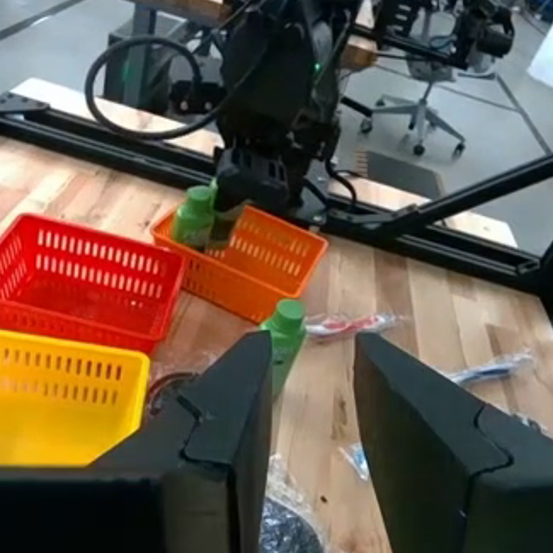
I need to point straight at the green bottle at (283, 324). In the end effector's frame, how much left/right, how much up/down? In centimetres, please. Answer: 0.4 to the right and 12.4 down
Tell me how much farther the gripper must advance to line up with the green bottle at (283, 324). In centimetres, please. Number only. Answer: 27.9
